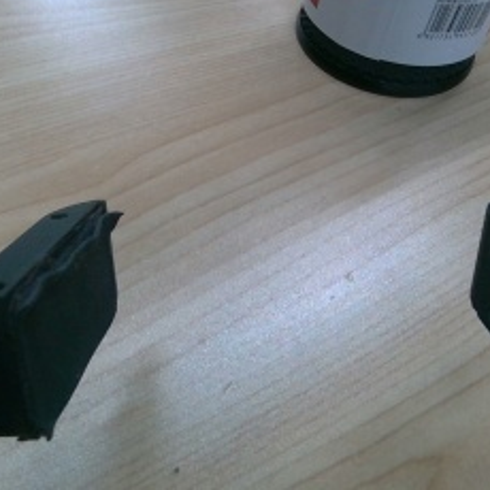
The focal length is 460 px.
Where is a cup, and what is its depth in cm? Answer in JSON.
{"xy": [395, 33], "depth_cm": 17.5}
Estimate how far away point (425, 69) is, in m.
0.187
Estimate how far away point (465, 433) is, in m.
0.123
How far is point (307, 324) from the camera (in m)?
0.136
